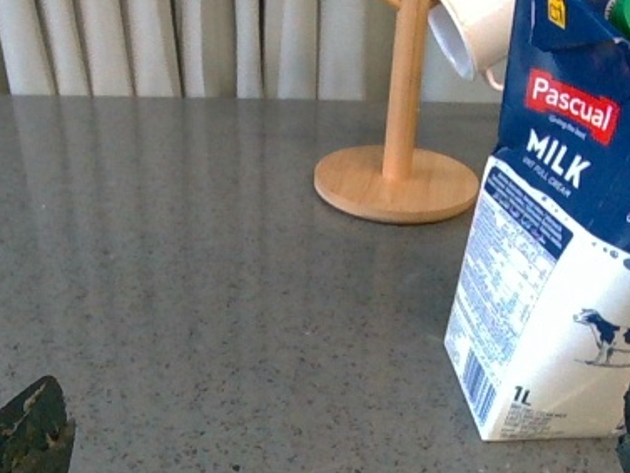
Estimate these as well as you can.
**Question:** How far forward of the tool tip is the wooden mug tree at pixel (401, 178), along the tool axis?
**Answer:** ~39.8 centimetres.

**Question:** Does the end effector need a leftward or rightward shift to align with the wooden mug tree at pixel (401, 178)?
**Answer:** Right.

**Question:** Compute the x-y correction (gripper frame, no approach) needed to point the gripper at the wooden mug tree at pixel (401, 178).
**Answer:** Right 9.1 centimetres, down 14.4 centimetres.

